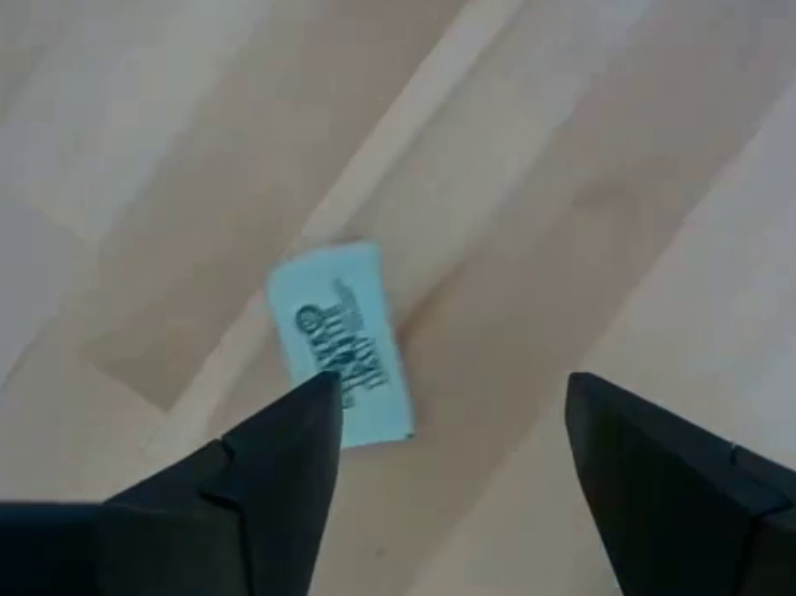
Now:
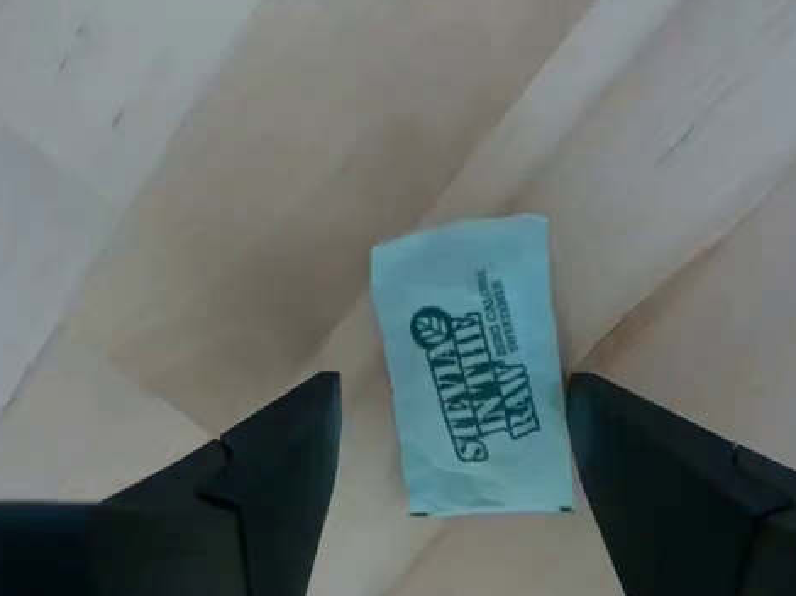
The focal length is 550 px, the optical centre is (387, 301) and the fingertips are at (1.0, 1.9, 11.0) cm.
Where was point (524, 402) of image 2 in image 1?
[373, 362]
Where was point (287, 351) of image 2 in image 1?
[204, 338]
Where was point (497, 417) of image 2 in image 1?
[356, 375]
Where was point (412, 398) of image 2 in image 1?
[303, 369]
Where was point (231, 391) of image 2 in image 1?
[170, 371]
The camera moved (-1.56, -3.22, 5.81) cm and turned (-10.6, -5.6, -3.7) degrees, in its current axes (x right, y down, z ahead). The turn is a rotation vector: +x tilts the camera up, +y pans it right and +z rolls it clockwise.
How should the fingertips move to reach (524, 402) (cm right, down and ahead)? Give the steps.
Match in image 1: (373, 362)
Lens distortion: small
Without the rotation = (373, 362) rotated by (10.6, 5.6, 3.7) degrees = (426, 261)
Parallax in y = 261 − 402 = -141 px
Pixels from centre = 261 − 301 = -40 px
Depth = (focal length × move down − pixels from centre × move ahead) / parallax = (550 × (-3.22) − (-40) × 5.81) / (-141) = (-1771 − (-232.4)) / (-141) = -1538.6 / (-141) = 10.9 cm
Right of the camera = (x − centre x) × depth / focal length = (524 − 387) × 10.9 / 550 = 2.7 cm
Down from the camera = (y − centre y) × depth / focal length = (402 − 301) × 10.9 / 550 = 2.0 cm
From the fingertips = (right, down, depth) − fingertips = (2.7, 2.0, 10.9) − (1.0, 1.9, 11.0) = (1.7, 0.1, -0.1) cm
Between the fingers? yes
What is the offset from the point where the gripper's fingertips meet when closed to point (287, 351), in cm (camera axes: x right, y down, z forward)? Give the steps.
Match in image 1: (204, 338)
Lens distortion: small
Without the rotation = (204, 338) rotated by (10.6, 5.6, 3.7) degrees = (262, 226)
Parallax in y = 226 − 351 = -125 px
Pixels from centre = 226 − 301 = -75 px
Depth = (focal length × move down − pixels from centre × move ahead) / parallax = (550 × (-3.22) − (-75) × 5.81) / (-125) = (-1771 − (-435.75)) / (-125) = -1335.25 / (-125) = 10.7 cm
Right of the camera = (x − centre x) × depth / focal length = (287 − 387) × 10.7 / 550 = -1.9 cm
Down from the camera = (y − centre y) × depth / focal length = (351 − 301) × 10.7 / 550 = 1.0 cm
From the fingertips = (right, down, depth) − fingertips = (-1.9, 1.0, 10.7) − (1.0, 1.9, 11.0) = (-2.9, -0.9, -0.3) cm
Between the fingers? maybe
